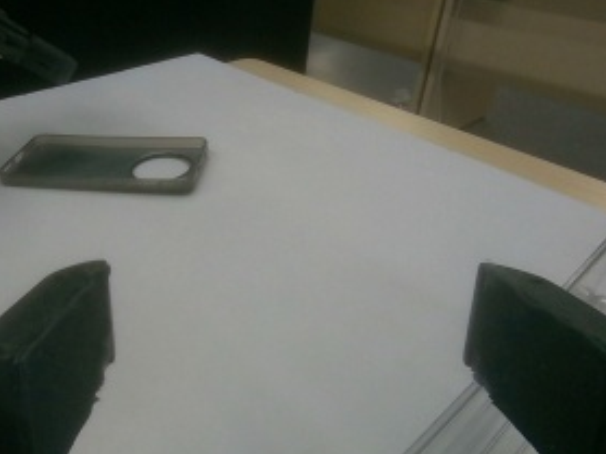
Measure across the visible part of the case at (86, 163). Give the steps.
Real span: about 17.0 cm
Endpoints: (7, 162), (203, 166)
Span in pixels = sqrt((203 - 7)^2 + (166 - 162)^2) = 196 px
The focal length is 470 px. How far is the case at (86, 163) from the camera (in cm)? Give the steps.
Depth = focal length * real span / span in pixels = 470 * 17.0 / 196 = 40.8 cm
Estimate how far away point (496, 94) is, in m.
2.194
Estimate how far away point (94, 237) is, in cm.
33.2
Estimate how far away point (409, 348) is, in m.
0.257
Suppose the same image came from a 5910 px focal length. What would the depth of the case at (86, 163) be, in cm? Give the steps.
Depth = focal length * real span / span in pixels = 5910 * 17.0 / 196 = 512.6 cm
